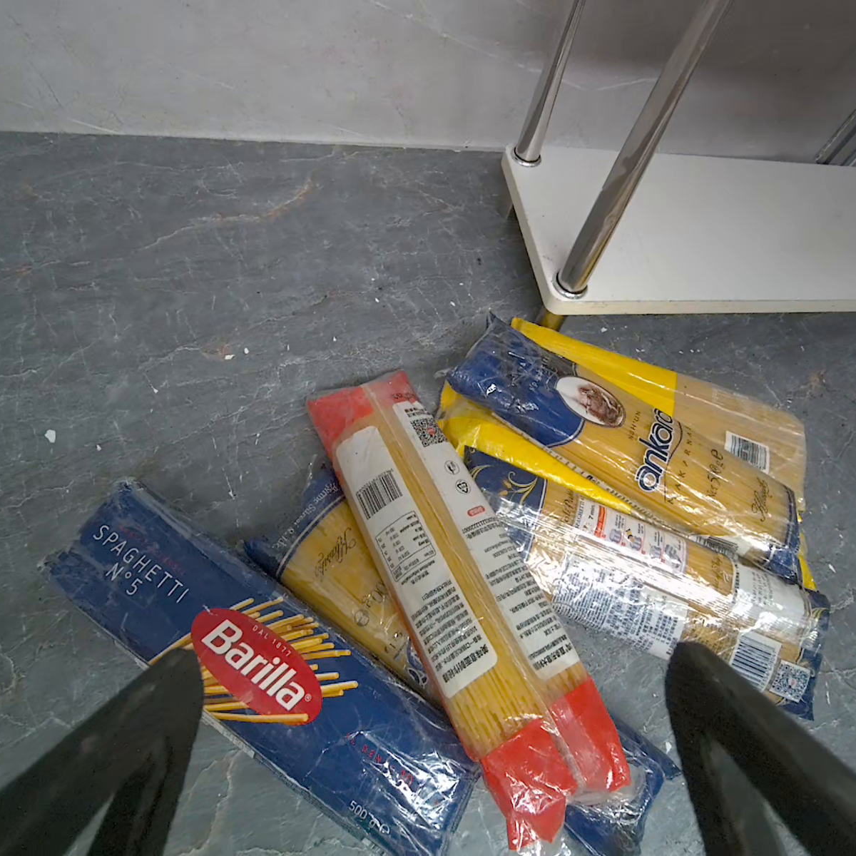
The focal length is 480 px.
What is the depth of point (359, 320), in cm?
43.3
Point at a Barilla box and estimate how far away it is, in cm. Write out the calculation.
Position in the image: (302, 700)
Edge pixels: (82, 528), (458, 820)
Apparent size = √((458 − 82)² + (820 − 528)²) = 476 px
True size ≈ 25.8 cm
Distance from the camera = focal length × true size ÷ apparent size = 480 × 25.8 ÷ 476 = 26.0 cm
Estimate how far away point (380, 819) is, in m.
0.24
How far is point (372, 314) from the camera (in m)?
0.44
